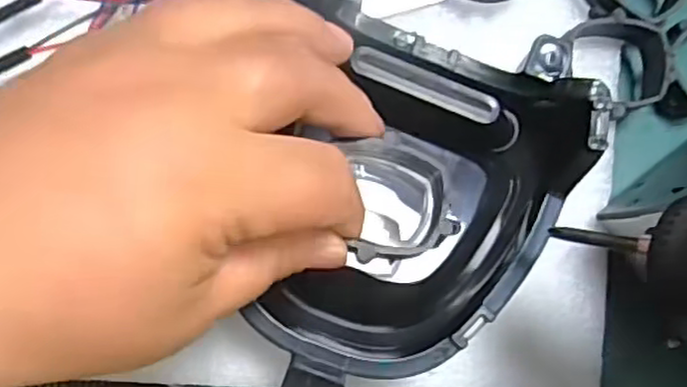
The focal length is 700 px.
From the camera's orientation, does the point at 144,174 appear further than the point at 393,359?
No

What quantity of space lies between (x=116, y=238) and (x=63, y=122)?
0.103 feet

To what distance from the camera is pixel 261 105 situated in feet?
0.595

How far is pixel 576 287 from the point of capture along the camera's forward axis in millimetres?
301

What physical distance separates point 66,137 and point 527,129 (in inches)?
6.97

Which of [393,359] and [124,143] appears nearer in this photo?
[124,143]

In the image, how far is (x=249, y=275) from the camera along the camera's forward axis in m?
0.200

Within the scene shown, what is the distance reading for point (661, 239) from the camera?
0.617 ft

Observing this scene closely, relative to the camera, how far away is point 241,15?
0.194 m

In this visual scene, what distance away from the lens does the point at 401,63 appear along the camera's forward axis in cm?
27.0

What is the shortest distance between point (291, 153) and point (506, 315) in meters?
0.160

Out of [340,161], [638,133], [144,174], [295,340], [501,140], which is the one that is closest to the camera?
[144,174]

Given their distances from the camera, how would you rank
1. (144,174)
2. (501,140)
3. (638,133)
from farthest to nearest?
(638,133), (501,140), (144,174)

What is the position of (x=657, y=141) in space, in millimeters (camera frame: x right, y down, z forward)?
(144, -23, 323)

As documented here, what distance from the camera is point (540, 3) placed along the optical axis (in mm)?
314

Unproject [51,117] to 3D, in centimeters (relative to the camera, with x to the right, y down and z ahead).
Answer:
(-6.8, -1.7, 16.9)

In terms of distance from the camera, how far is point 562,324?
0.988 feet

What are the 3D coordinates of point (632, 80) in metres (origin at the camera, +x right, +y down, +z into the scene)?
(0.131, -0.050, 0.322)

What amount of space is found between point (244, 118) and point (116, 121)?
30 millimetres

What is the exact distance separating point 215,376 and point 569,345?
15.4cm

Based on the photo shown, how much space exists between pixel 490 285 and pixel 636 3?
158mm

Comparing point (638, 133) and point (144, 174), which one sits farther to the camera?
point (638, 133)

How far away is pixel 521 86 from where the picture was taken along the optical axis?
27.0 centimetres
